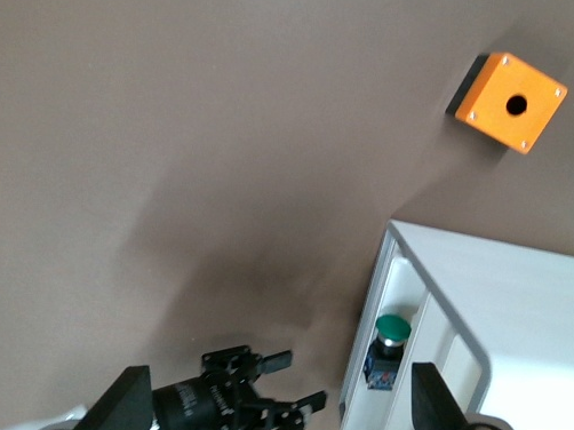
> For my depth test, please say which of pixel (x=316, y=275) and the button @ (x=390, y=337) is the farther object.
Pixel (x=316, y=275).
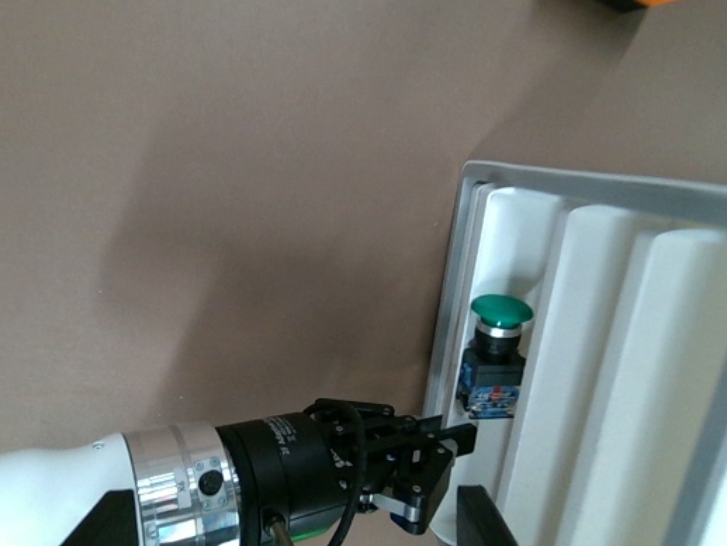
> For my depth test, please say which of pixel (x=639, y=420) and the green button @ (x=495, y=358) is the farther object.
The green button @ (x=495, y=358).
